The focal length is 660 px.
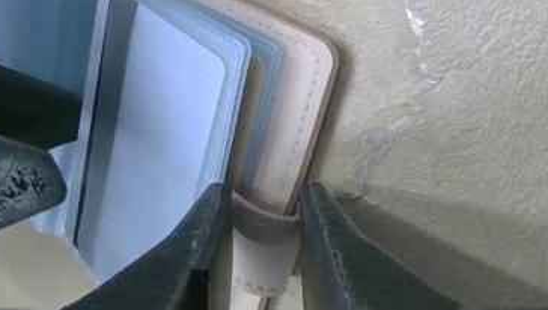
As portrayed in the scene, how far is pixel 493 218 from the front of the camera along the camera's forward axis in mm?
128

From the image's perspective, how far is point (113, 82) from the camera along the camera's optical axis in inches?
7.11

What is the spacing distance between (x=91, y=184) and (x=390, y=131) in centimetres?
9.8

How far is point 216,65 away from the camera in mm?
155

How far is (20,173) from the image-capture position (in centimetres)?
14.7

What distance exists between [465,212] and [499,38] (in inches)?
1.39

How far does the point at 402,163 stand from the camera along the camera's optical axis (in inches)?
5.43

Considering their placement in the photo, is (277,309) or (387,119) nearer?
(387,119)

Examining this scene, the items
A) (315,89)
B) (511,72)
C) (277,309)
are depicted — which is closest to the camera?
(511,72)

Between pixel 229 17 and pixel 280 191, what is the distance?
43 millimetres

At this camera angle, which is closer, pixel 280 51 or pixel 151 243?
pixel 280 51

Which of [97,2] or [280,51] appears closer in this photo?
[280,51]

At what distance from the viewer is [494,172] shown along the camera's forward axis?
12.6cm

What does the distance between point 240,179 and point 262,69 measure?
2.8 centimetres

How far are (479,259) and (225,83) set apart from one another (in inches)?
2.70

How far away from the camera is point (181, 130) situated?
6.55 inches

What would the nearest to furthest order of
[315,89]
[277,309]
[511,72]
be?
[511,72] → [315,89] → [277,309]

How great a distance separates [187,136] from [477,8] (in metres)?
0.08

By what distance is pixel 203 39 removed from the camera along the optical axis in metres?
0.16

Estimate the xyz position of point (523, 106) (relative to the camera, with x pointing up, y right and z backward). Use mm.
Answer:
(9, 46, -120)

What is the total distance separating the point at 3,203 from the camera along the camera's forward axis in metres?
0.15

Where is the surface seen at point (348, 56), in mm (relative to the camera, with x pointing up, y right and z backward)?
(21, 16, -141)

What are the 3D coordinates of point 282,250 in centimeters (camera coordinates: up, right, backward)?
(-2.2, 0.2, -15.6)
